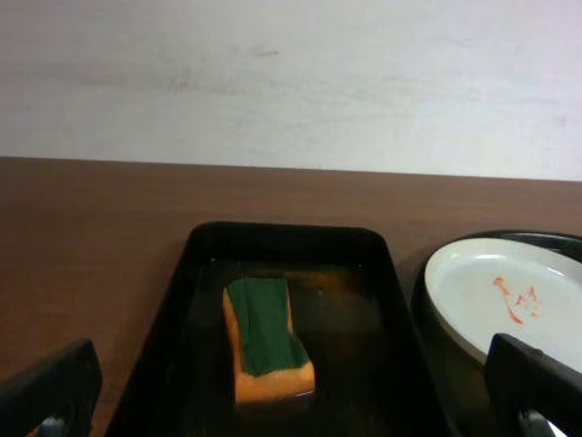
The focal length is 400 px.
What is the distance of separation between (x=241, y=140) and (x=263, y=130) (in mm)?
38

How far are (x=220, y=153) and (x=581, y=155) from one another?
0.584 m

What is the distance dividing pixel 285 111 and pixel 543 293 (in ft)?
1.349

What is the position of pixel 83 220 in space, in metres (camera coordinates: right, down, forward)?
(-0.251, 0.002, 0.475)

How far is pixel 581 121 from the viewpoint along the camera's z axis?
0.601 metres

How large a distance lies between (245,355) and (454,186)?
18.21 inches

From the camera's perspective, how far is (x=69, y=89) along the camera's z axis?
1.936ft

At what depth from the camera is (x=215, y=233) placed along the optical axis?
39.9cm

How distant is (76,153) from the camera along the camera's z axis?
638 mm

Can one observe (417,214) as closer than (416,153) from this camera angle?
Yes

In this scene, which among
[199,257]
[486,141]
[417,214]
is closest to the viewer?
[199,257]

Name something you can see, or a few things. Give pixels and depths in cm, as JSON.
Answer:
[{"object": "grey plate", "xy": [543, 308], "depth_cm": 36.2}]

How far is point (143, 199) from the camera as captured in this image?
1.735 ft

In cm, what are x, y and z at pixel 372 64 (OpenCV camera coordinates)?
(11.8, -22.1, 56.6)

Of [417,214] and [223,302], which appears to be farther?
[417,214]

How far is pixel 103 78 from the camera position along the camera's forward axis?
0.581 meters

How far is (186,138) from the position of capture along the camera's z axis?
62.3 cm

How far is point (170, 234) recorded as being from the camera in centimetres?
45.6
